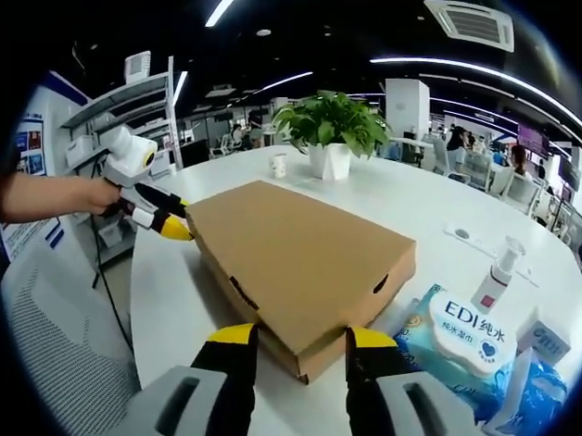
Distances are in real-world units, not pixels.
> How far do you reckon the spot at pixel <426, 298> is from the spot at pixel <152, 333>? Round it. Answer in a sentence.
The estimated distance from the spot at pixel <152, 333> to the spot at pixel <426, 298> is 0.33 m.
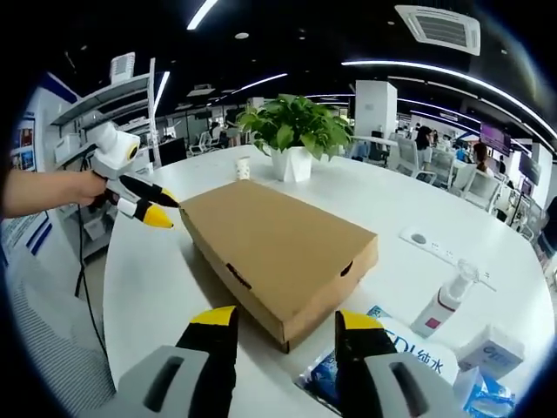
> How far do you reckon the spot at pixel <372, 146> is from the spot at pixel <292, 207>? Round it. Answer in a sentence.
The estimated distance from the spot at pixel <292, 207> to the spot at pixel <372, 146> is 4.35 m.
